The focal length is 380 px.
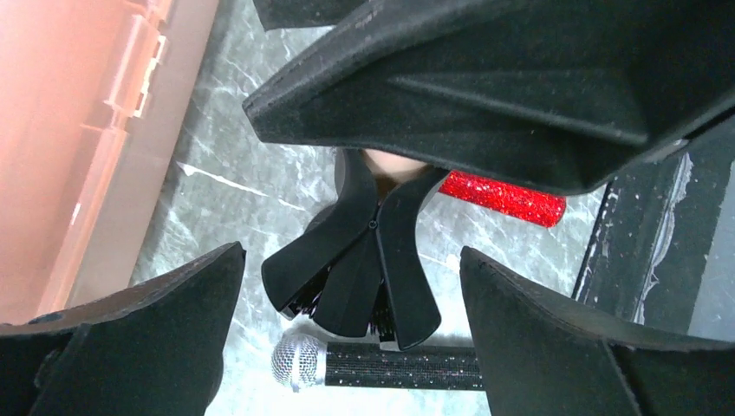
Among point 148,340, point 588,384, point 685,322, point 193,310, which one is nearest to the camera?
point 588,384

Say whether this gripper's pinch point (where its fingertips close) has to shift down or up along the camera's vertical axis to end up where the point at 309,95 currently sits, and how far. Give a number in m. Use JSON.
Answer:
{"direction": "up", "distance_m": 0.041}

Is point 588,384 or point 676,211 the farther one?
point 676,211

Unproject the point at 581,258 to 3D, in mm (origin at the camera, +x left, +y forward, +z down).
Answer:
(-224, 388, 51)

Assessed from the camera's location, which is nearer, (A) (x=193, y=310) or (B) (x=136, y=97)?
(A) (x=193, y=310)

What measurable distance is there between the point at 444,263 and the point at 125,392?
334mm

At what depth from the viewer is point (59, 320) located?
0.248 ft

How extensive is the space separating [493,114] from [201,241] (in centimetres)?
36.0

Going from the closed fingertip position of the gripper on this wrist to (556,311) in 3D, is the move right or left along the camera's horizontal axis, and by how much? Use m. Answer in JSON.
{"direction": "right", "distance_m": 0.049}

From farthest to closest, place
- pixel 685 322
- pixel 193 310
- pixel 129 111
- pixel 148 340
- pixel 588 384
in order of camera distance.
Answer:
pixel 685 322 → pixel 129 111 → pixel 193 310 → pixel 148 340 → pixel 588 384

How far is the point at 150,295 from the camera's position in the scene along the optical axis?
9.1 cm

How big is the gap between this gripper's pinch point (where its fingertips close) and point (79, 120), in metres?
0.230

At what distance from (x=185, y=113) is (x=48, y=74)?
0.168 metres

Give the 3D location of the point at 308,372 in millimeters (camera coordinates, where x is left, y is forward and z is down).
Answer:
(51, 326, 141)

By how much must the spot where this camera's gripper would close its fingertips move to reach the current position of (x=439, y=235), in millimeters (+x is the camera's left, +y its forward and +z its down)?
(-82, 237, 8)

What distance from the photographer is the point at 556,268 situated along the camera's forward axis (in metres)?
0.387

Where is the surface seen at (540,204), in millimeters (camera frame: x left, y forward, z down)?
(-168, 359, -6)

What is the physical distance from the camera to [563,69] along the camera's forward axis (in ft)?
0.233

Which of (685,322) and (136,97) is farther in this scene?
(685,322)

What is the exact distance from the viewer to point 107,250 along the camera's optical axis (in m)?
0.307

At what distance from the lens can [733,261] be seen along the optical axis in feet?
1.273

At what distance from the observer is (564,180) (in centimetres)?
8.9

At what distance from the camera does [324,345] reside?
0.345 meters

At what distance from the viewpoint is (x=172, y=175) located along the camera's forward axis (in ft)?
1.265

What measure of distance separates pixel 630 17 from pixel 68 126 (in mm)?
305

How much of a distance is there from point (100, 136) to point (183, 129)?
12.5 centimetres

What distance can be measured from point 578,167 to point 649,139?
17 mm
